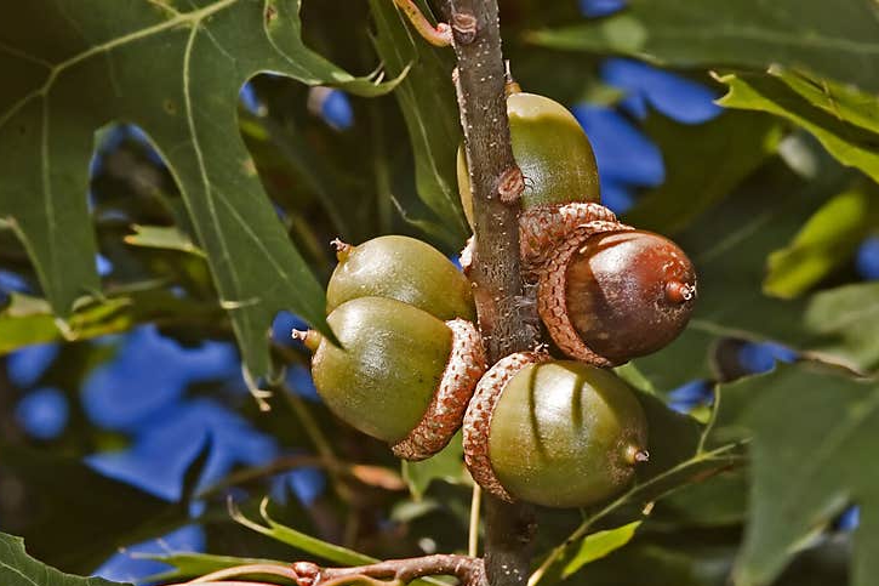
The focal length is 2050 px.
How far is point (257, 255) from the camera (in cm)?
25.3
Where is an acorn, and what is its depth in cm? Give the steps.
Location: (553, 431)
Opposite edges: (463, 421), (645, 443)
Apparent size = sqrt((645 - 463)**2 + (443 - 421)**2) = 183 px
Actual size ~ 2.2 cm
Distance from the camera = focal length * actual size / apparent size = 2050 * 2.2 / 183 = 24.6 cm
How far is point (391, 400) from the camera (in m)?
0.252
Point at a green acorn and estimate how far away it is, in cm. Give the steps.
Location: (398, 371)
Opposite edges: (308, 333), (466, 405)
Apparent size = sqrt((466 - 308)**2 + (405 - 333)**2) = 174 px
Actual size ~ 2.1 cm
Distance from the camera = focal length * actual size / apparent size = 2050 * 2.1 / 174 = 24.7 cm
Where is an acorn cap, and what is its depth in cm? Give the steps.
Location: (485, 416)
Opposite edges: (475, 482), (506, 356)
Apparent size = sqrt((506 - 475)**2 + (482 - 356)**2) = 130 px
Actual size ~ 1.6 cm
Distance from the camera = focal length * actual size / apparent size = 2050 * 1.6 / 130 = 25.2 cm
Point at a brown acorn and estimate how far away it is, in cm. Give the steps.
Location: (615, 293)
Opposite edges: (537, 301), (695, 284)
Apparent size = sqrt((695 - 537)**2 + (301 - 284)**2) = 159 px
Actual size ~ 1.9 cm
Distance from the camera = focal length * actual size / apparent size = 2050 * 1.9 / 159 = 24.5 cm
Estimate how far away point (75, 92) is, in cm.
26.1
